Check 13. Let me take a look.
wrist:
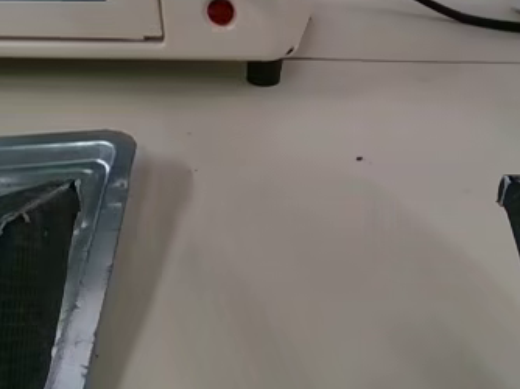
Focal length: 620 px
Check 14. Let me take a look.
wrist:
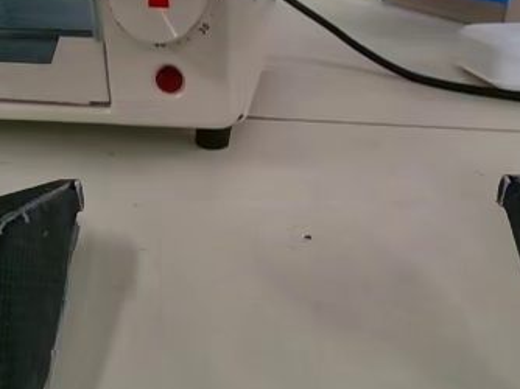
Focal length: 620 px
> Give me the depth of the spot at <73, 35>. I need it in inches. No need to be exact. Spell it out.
eleven inches
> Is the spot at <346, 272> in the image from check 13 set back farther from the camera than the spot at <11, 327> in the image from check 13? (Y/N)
Y
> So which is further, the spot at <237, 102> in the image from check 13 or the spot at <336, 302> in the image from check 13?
the spot at <237, 102> in the image from check 13
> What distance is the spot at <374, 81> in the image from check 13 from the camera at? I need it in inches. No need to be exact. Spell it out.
thirteen inches
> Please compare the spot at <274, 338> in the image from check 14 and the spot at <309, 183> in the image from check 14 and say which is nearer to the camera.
the spot at <274, 338> in the image from check 14
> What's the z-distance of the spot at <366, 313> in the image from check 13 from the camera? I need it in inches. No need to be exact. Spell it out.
seven inches
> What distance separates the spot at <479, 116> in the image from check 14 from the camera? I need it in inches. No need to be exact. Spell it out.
fourteen inches
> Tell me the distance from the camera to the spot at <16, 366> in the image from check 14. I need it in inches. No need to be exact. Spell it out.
three inches
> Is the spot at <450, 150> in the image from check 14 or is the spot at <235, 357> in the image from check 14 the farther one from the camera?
the spot at <450, 150> in the image from check 14
